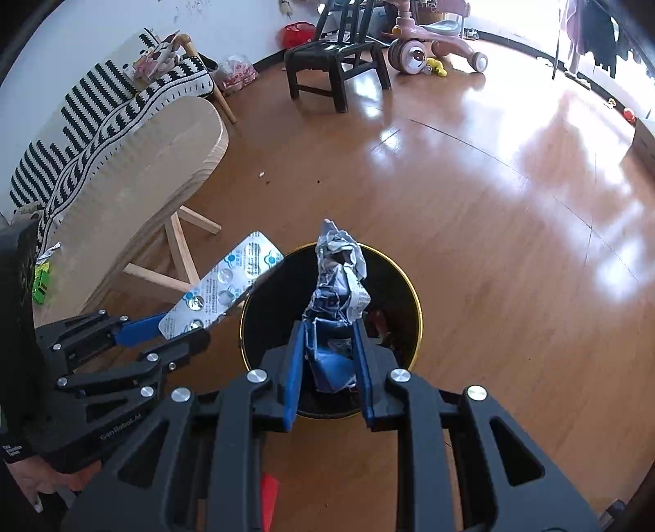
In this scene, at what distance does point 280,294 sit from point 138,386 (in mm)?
333

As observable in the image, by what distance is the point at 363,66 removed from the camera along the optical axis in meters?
0.850

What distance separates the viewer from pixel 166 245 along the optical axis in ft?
1.692

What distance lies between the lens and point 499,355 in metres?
0.455

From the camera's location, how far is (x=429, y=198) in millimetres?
671

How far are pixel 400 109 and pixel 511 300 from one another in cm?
87.4

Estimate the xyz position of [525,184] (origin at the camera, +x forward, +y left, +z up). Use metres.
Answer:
(0.619, -0.659, 0.283)

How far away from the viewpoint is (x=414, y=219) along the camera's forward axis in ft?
2.134

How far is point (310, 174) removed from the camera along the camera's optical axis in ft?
2.669

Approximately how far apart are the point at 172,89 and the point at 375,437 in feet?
4.825

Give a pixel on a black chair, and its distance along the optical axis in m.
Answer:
[336, 66], 0.779 m

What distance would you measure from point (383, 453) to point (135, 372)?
0.529m

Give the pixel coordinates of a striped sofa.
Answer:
[94, 123]

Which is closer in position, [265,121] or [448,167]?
[448,167]

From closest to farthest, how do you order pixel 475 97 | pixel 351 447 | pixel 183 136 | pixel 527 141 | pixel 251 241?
1. pixel 251 241
2. pixel 183 136
3. pixel 351 447
4. pixel 527 141
5. pixel 475 97

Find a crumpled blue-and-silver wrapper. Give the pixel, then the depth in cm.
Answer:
[340, 278], 13.6 cm

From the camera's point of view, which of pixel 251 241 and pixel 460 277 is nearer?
pixel 251 241

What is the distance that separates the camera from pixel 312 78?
1.237 metres

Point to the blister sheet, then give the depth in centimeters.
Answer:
(221, 287), 17.3 centimeters

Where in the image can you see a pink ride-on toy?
[412, 32]

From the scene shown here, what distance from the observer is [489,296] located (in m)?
0.518

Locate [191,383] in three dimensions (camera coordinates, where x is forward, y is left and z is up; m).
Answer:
(0.583, 0.390, -0.326)
